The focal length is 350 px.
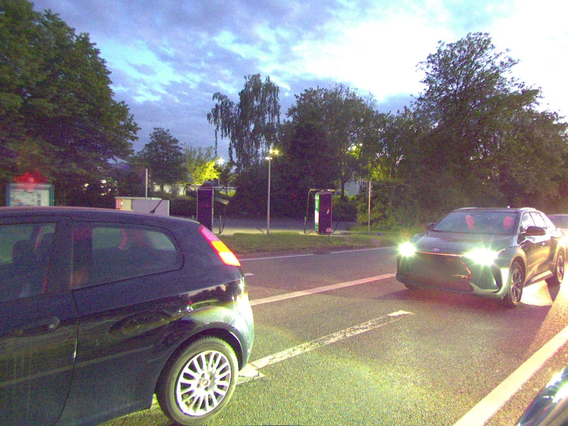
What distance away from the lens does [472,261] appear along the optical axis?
550 cm

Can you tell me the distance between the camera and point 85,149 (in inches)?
838

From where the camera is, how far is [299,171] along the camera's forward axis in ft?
119

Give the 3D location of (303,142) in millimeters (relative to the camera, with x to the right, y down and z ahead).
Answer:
(2010, -7034, 36316)

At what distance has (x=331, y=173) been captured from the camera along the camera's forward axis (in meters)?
37.3

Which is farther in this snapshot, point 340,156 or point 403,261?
point 340,156

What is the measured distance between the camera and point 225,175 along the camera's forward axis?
184 ft

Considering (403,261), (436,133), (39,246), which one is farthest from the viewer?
(436,133)

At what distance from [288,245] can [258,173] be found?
21025 mm

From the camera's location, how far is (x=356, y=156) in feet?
140

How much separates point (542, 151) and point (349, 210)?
2046cm

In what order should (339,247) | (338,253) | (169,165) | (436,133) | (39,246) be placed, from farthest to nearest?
(169,165) → (436,133) → (339,247) → (338,253) → (39,246)

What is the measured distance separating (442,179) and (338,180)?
18.5 metres

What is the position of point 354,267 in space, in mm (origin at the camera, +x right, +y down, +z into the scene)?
(1860, 1381, 9408)

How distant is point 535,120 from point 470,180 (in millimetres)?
11212

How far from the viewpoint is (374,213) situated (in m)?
23.5

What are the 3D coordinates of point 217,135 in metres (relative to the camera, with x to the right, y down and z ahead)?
(-6.61, -7.41, 34.86)

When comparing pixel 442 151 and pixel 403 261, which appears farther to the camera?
pixel 442 151

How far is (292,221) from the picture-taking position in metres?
33.6

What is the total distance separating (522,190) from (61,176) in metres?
44.1

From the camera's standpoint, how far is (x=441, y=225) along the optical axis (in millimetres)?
7491

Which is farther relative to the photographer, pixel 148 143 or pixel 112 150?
pixel 148 143

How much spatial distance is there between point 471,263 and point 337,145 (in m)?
34.5
